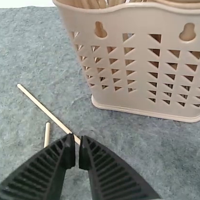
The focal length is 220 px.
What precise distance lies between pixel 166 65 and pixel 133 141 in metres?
0.107

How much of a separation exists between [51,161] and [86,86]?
0.747ft

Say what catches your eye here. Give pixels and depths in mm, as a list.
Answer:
- basket (143,58): 197 mm
- slanted chopstick (42,108): 316 mm

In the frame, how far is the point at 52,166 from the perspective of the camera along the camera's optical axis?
3.99 inches

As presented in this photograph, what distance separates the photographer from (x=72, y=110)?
0.306 m

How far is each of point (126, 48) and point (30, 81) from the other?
210mm

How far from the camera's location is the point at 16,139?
0.966 feet

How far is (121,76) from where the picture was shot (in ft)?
0.754

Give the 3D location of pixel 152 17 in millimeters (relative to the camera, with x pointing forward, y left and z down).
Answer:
(157, -37, -59)

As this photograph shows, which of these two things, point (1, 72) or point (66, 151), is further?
point (1, 72)

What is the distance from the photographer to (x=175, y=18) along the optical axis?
0.153 m

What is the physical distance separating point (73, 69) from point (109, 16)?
19.0cm

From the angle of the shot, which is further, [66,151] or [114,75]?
[114,75]

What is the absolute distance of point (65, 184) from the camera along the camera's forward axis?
250 mm

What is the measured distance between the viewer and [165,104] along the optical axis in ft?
0.827

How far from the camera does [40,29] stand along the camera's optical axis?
0.428 metres

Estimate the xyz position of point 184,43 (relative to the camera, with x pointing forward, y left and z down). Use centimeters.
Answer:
(17.0, -6.5, -4.3)

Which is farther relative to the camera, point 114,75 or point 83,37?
point 114,75
